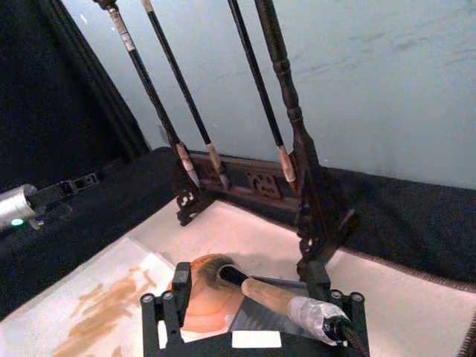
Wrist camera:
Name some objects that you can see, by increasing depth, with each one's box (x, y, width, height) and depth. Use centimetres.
- calligraphy brush: [228, 0, 69, 192]; 27.8 cm
- dark wooden brush stand: [173, 0, 180, 280]; 29.2 cm
- beige felt mat: [0, 202, 476, 155]; 38.2 cm
- white paper sheet: [0, 237, 174, 120]; 38.3 cm
- black curtain: [0, 0, 149, 192]; 99.2 cm

